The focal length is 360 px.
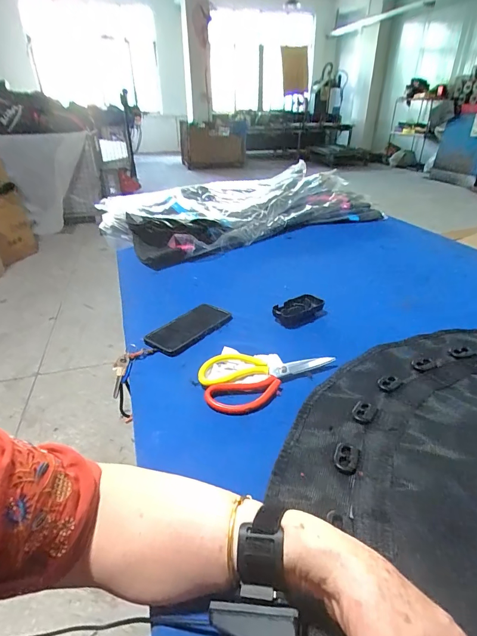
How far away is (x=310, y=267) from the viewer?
117.0 centimetres

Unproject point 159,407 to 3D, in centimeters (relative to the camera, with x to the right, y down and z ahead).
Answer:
(-12.2, 13.8, 54.9)

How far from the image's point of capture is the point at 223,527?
28.6cm

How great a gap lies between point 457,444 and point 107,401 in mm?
1383

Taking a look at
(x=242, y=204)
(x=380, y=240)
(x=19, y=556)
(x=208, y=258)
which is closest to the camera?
(x=19, y=556)

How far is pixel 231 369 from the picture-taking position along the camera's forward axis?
55.4 centimetres

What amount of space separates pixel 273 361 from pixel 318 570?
33.1 centimetres

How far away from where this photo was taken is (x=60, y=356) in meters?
1.863

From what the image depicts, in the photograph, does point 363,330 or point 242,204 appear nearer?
point 363,330

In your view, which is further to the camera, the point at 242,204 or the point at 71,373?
the point at 71,373

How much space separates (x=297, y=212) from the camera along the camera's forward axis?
49.27 inches

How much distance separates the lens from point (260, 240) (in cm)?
116.4

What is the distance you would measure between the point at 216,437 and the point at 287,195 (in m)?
1.094

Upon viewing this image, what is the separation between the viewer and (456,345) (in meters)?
0.611

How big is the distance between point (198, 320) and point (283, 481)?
0.364m

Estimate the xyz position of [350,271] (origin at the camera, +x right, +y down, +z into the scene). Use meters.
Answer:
(0.357, -0.149, 1.129)

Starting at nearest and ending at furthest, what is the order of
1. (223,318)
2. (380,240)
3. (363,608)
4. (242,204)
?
(363,608) < (223,318) < (380,240) < (242,204)

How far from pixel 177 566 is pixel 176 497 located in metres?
0.050

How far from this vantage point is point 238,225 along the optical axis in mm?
1103

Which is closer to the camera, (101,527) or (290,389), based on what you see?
(101,527)

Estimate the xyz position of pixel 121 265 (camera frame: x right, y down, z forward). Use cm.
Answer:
(-36.1, -16.4, 110.2)

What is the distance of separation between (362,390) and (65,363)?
1.665 meters

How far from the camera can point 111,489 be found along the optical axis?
12.71 inches
